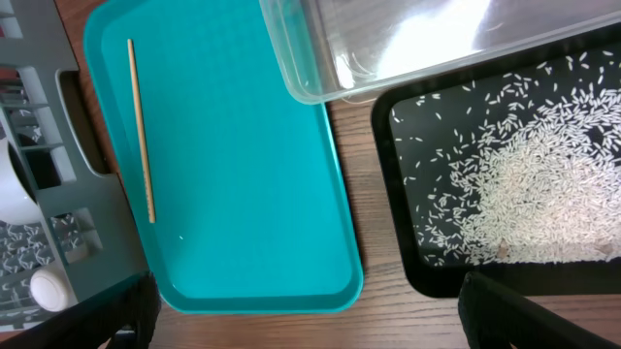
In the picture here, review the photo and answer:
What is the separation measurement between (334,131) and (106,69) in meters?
0.325

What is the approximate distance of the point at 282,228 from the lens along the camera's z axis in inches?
14.30

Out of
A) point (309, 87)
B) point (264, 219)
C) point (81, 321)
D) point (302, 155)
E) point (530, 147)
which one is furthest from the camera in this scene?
point (264, 219)

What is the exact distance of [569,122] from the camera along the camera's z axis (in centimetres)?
24.6

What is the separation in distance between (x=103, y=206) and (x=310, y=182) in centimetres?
29.6

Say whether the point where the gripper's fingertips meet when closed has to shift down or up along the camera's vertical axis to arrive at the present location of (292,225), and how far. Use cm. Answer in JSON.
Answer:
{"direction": "down", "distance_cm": 2.4}

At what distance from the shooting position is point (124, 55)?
0.402 m

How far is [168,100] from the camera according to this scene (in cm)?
39.0

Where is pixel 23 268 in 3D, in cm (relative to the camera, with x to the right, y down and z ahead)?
(-48.5, 16.2, 53.2)

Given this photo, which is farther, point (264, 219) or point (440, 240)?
point (264, 219)

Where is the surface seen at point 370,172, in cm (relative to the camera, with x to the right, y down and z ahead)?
(6.2, -0.1, 31.5)

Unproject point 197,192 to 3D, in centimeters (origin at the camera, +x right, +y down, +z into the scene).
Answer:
(-14.0, 2.4, 39.9)

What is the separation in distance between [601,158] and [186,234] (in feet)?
1.435

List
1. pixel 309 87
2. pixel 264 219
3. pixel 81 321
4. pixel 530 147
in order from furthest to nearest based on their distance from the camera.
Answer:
pixel 264 219 → pixel 530 147 → pixel 309 87 → pixel 81 321

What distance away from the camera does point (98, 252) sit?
40.5cm

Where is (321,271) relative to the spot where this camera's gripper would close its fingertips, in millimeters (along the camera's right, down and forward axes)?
(16, 77, 261)

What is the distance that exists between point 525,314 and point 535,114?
9.60 inches

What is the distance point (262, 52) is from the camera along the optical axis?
1.092ft

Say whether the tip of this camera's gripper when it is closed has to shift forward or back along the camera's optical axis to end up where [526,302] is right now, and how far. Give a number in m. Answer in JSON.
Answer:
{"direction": "back", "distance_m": 0.023}

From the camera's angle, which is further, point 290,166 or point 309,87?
point 290,166

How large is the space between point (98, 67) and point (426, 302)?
0.490m

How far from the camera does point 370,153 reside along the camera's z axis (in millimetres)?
311

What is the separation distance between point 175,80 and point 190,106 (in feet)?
0.121

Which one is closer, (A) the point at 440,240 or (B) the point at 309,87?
(B) the point at 309,87

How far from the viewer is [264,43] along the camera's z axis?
33.0 cm

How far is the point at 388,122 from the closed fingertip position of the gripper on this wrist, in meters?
0.231

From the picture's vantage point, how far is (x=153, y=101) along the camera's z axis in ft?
1.308
